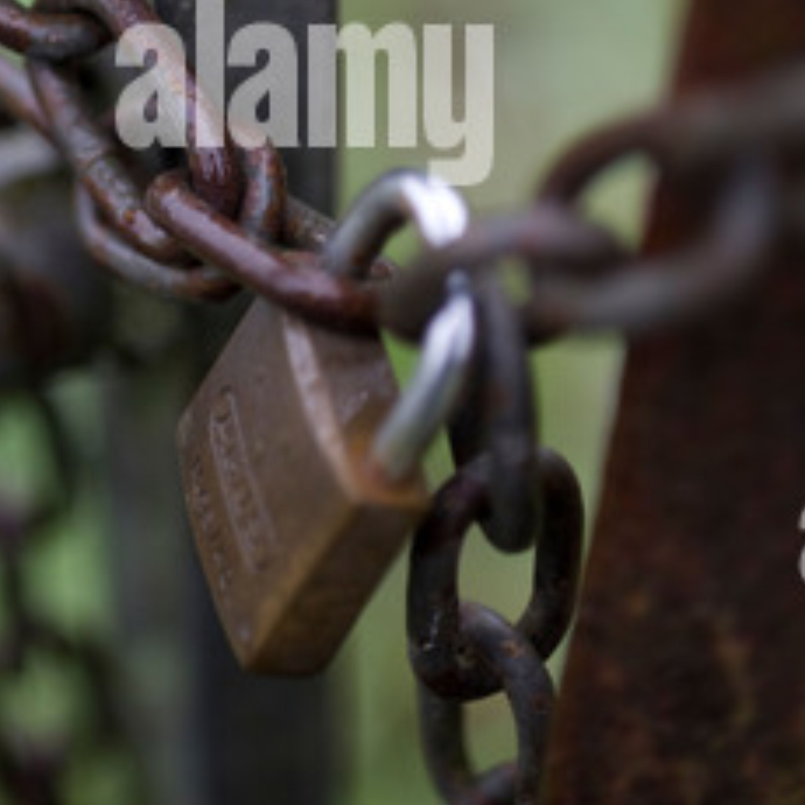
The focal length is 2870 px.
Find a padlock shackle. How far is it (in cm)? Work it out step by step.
Location: (446, 320)
Edge pixels: (400, 173), (414, 467)
Size in pixels = sqrt((414 - 400)^2 + (467 - 173)^2) = 294 px
True size ≈ 3.6 cm
Distance from the camera = focal length * true size / size in pixels = 2870 * 3.6 / 294 = 35.1 cm
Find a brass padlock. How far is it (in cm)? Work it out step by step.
Location: (316, 453)
Edge pixels: (243, 666), (411, 173)
Size in pixels = sqrt((411 - 243)^2 + (666 - 173)^2) = 521 px
True size ≈ 6.6 cm
Distance from the camera = focal length * true size / size in pixels = 2870 * 6.6 / 521 = 36.4 cm
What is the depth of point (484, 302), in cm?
33.9
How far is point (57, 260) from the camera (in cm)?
48.6
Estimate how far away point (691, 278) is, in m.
0.310
